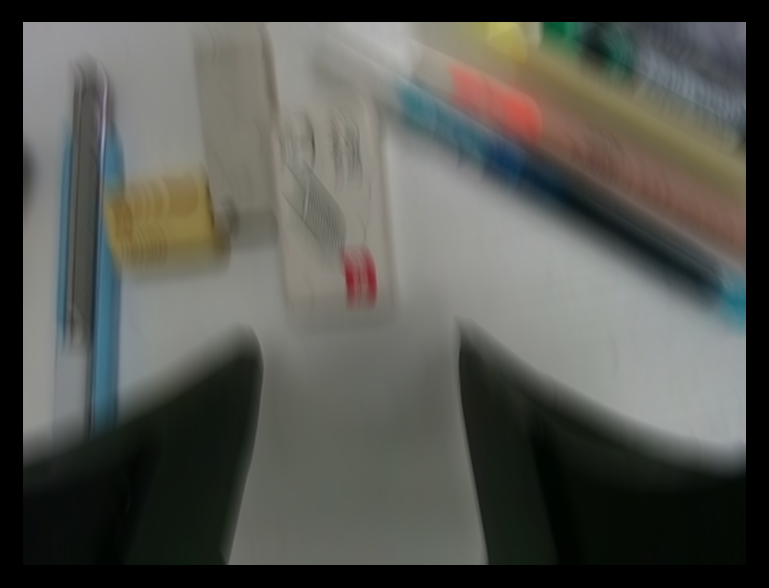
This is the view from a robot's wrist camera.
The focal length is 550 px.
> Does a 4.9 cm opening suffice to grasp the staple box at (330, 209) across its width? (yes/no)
Yes
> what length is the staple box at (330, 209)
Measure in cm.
5 cm
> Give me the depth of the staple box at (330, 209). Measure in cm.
15 cm
